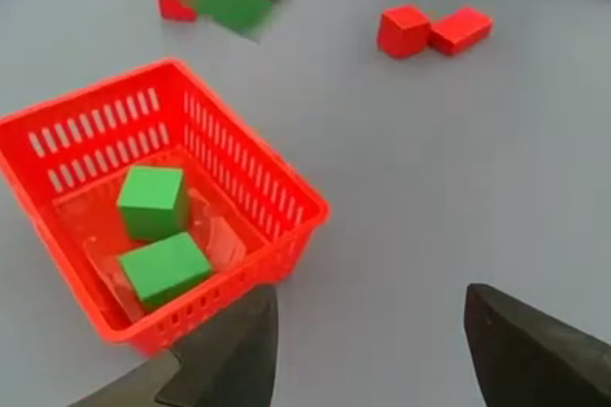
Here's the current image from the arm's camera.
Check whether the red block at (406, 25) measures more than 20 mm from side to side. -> yes
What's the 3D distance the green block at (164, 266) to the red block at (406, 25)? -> 274 mm
